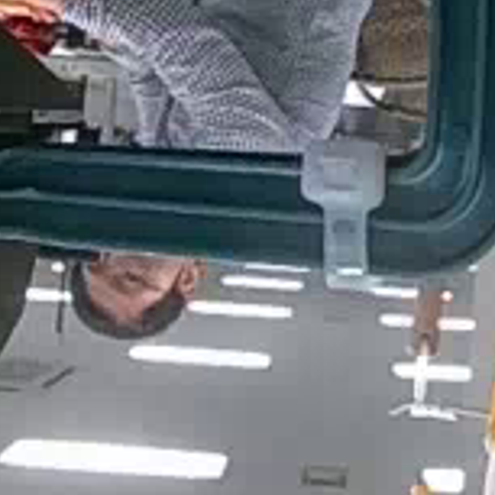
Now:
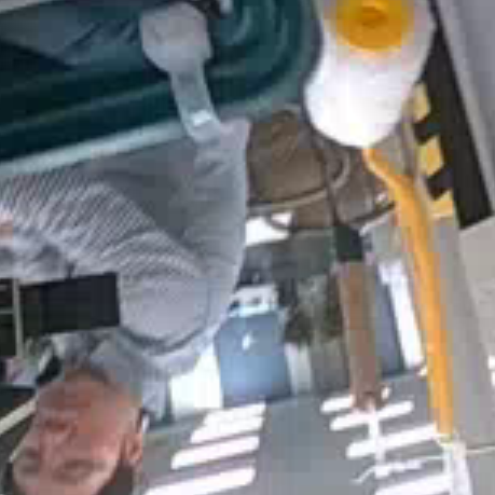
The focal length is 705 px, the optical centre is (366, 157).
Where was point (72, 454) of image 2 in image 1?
[132, 269]
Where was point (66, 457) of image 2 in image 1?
[126, 269]
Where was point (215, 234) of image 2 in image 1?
[311, 102]
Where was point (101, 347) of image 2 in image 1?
hidden
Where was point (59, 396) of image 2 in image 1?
hidden
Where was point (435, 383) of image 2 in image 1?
out of view
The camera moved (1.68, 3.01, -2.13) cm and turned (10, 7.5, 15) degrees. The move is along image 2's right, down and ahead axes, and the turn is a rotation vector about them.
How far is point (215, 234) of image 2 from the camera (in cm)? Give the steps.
Same point in image 1: (311, 102)
Lens distortion: small
Corrected for the turn = (311, 102) rotated by (-10, -7.5, -15) degrees = (221, 253)
Parallax in y = 253 - 234 = 19 px
Pixels from centre = 253 - 157 = 96 px
Depth = (focal length * move down - pixels from centre * move ahead) / parallax = (705 * 3.01 - 96 * (-2.13)) / 19 = (2122.05 - (-204.48)) / 19 = 2326.53 / 19 = 122.4 cm
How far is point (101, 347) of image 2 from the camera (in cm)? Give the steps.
Same point in image 1: hidden, so can't triangulate
Estimated depth ≈ 110.2 cm
